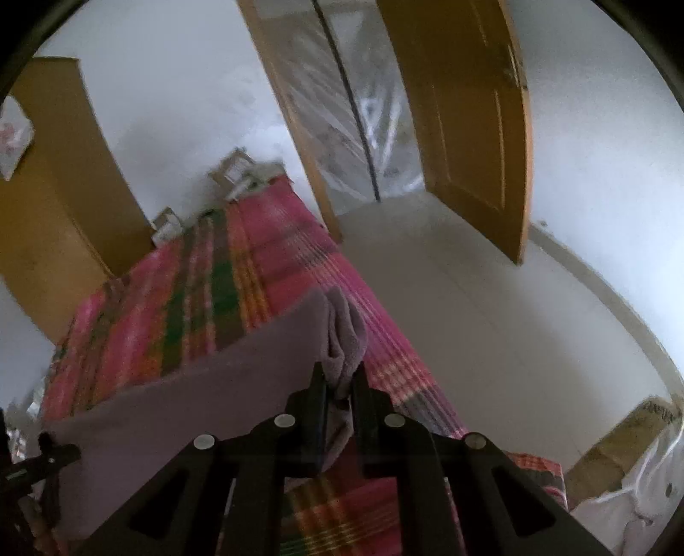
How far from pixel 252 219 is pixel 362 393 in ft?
1.300

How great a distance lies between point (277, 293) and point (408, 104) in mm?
1854

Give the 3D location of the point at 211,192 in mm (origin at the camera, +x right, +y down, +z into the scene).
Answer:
(-696, -584, 1226)

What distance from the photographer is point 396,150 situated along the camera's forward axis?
1610 millimetres

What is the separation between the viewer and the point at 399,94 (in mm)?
1347

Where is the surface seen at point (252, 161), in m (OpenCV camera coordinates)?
(-0.414, -0.654, 1.079)

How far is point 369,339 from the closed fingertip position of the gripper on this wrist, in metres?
0.056

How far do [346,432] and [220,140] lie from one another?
1432mm

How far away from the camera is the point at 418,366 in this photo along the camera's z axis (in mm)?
155

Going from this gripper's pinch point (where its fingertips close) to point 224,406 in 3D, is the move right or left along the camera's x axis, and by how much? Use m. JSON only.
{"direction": "left", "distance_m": 0.076}

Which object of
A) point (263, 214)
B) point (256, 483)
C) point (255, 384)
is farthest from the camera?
point (263, 214)

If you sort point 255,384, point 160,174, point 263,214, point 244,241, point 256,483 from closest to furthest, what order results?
point 256,483 < point 255,384 < point 244,241 < point 263,214 < point 160,174

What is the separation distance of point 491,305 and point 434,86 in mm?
1168

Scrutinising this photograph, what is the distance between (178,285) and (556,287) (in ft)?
4.368

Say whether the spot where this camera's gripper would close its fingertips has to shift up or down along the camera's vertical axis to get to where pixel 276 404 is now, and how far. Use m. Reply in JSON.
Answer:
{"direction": "down", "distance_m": 0.024}

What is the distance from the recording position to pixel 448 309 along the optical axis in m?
1.016

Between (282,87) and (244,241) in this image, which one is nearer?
(244,241)

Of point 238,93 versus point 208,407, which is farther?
point 238,93

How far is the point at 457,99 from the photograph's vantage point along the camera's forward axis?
889 millimetres

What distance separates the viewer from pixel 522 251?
3.303 ft

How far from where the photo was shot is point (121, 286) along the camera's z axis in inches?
17.73

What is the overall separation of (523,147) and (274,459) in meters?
1.129

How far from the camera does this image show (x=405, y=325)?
103.7cm

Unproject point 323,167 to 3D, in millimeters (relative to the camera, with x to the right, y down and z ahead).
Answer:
(-104, -858, 1556)

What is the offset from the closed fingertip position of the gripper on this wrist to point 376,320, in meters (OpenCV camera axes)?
(0.026, -0.021, 0.062)

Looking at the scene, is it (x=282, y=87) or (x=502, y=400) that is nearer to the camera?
(x=502, y=400)

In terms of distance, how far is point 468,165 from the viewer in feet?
3.698
